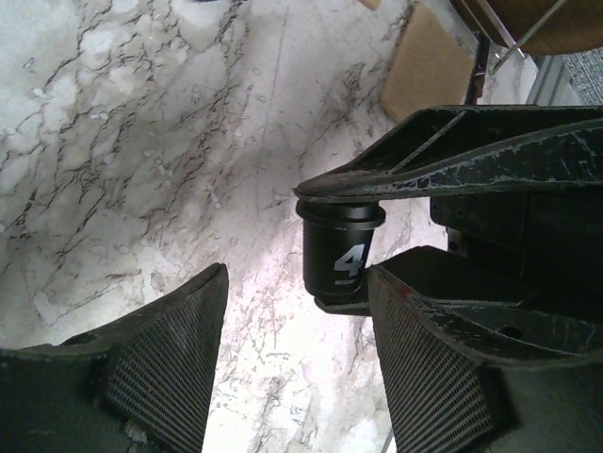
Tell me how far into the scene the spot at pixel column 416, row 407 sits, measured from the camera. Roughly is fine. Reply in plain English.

Seen from the camera, the spot at pixel column 416, row 407 lies at a depth of 9 cm.

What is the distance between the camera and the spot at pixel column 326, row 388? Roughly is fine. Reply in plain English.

The spot at pixel column 326, row 388 has a depth from the camera of 28 cm.

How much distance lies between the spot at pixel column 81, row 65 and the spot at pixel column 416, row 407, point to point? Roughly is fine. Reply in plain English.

distance from the spot at pixel column 81, row 65 to the spot at pixel column 416, row 407 is roughly 25 cm

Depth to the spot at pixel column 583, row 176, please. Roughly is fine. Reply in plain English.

The camera is separated from the spot at pixel column 583, row 176 by 12 cm.

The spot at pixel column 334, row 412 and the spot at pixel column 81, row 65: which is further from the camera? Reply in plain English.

Between the spot at pixel column 334, row 412 and the spot at pixel column 81, row 65, the object deeper in the scene is the spot at pixel column 334, row 412.

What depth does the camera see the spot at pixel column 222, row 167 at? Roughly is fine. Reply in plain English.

The distance between the camera and the spot at pixel column 222, row 167 comes out to 26 cm.

